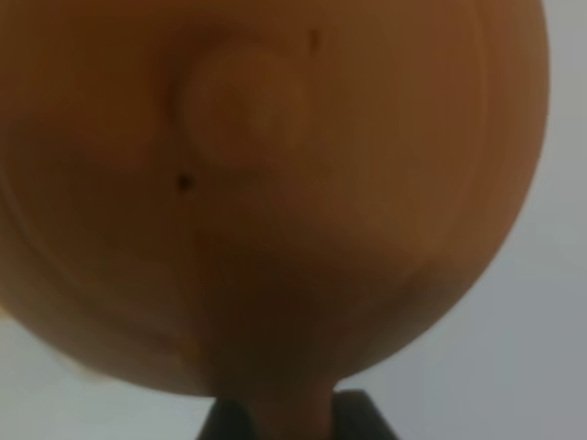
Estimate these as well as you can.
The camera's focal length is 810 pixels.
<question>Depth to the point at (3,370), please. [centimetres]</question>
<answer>23.7 centimetres.</answer>
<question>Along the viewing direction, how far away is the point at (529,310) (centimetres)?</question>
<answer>41.0 centimetres.</answer>
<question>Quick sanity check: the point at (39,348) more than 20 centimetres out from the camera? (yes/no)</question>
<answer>Yes.</answer>
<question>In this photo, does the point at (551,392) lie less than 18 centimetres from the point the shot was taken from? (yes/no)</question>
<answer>No.</answer>
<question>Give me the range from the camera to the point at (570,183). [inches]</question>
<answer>15.6 inches.</answer>
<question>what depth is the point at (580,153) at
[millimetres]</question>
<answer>393 millimetres.</answer>
